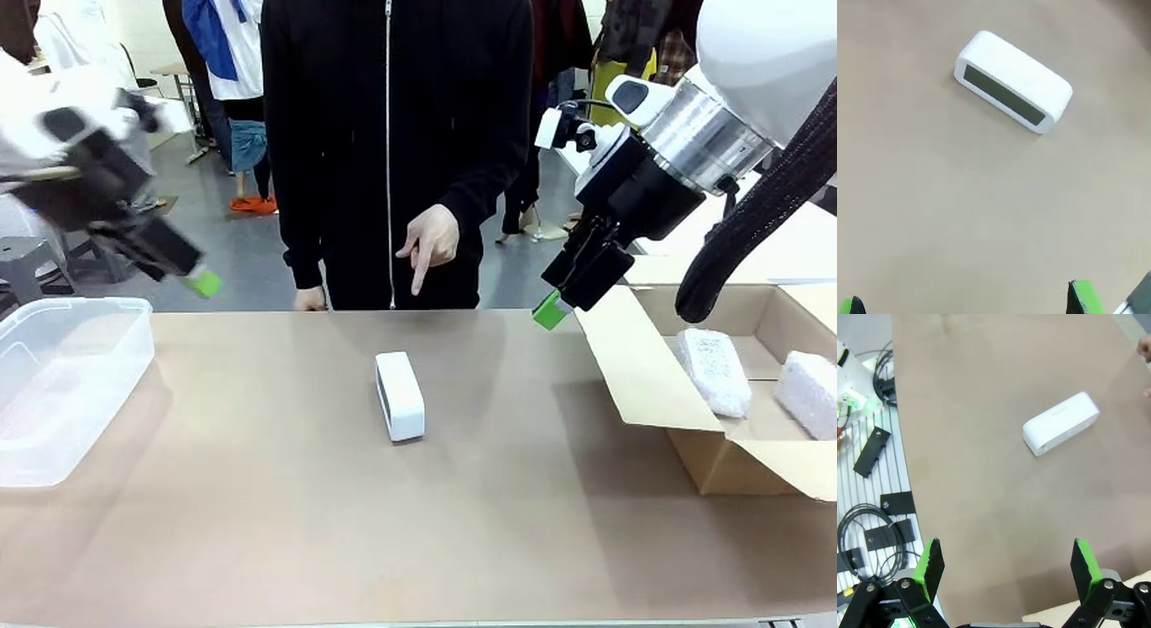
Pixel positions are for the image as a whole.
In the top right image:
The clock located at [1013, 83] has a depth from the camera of 39 centimeters.
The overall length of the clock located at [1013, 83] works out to 13 centimeters.
